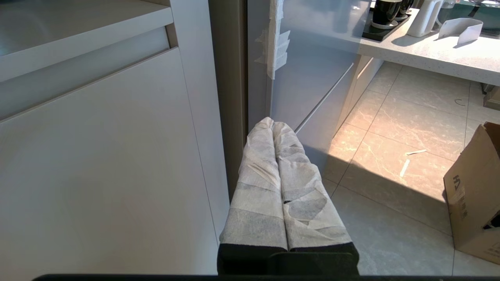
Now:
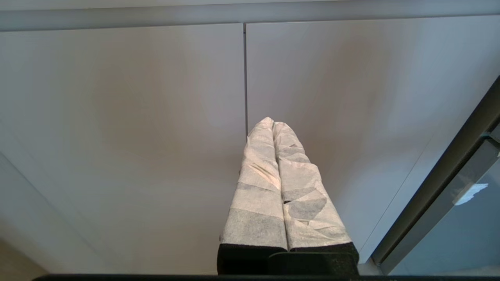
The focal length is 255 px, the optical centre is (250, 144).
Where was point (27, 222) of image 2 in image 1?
out of view
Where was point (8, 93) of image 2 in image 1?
out of view
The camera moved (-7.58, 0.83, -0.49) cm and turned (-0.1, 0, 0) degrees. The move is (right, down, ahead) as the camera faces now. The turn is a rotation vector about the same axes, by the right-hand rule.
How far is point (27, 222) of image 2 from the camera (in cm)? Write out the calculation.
Same point in image 1: out of view, so can't triangulate
Depth by eye ≈ 60.7 cm
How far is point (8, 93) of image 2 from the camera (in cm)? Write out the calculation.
Same point in image 1: out of view, so can't triangulate
Depth by eye ≈ 44.7 cm
